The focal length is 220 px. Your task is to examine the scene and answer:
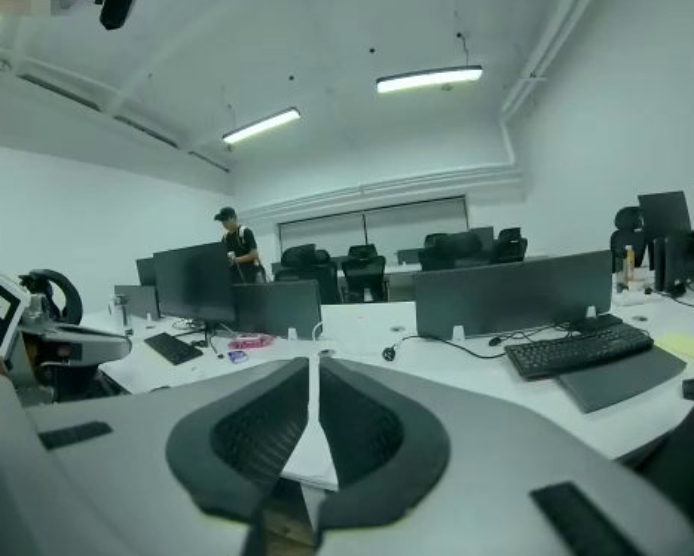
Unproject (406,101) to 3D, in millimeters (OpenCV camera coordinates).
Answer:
(1018, -2681, 2844)

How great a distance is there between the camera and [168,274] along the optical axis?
0.966 metres

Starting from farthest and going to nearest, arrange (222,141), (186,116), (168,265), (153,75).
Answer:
(222,141)
(186,116)
(153,75)
(168,265)

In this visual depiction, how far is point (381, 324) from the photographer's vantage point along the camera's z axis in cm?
107.9

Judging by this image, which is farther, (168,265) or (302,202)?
(302,202)

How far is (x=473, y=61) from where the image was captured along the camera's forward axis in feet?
6.605

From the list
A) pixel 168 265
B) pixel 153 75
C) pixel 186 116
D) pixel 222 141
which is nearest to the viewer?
pixel 168 265

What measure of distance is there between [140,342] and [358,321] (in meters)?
1.125

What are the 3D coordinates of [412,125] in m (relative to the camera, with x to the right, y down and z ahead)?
(1.130, -2.403, 3.098)

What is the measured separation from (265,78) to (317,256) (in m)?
2.544

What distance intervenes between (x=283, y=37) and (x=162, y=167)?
2.643 meters

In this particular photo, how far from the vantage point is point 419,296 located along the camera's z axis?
0.802 meters

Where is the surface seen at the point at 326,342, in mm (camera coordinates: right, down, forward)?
(-81, 265, 910)

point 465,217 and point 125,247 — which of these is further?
point 465,217

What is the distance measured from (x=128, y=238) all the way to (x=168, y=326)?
2.092 m

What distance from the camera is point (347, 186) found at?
3.317 metres

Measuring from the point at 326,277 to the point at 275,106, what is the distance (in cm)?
284.0

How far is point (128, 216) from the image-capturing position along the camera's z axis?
2046 millimetres

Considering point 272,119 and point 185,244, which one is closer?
point 272,119

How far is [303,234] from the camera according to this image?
435.3 cm

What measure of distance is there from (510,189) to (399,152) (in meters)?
1.983

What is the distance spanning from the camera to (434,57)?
1988 millimetres

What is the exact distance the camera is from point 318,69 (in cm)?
210.4
